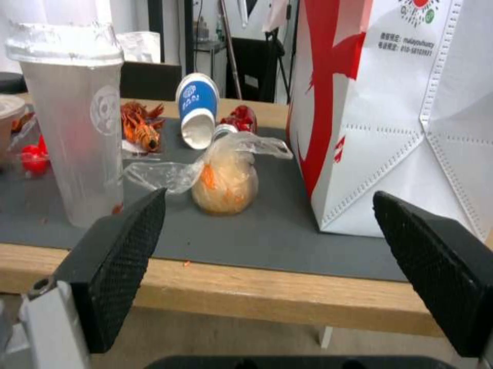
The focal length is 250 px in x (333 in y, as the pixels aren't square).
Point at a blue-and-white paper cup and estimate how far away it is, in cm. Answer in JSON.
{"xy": [197, 94], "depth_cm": 48.0}
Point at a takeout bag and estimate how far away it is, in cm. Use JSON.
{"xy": [391, 109], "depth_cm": 23.8}
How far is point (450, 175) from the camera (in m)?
0.25
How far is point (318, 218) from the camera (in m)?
0.29
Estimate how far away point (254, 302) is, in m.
0.21
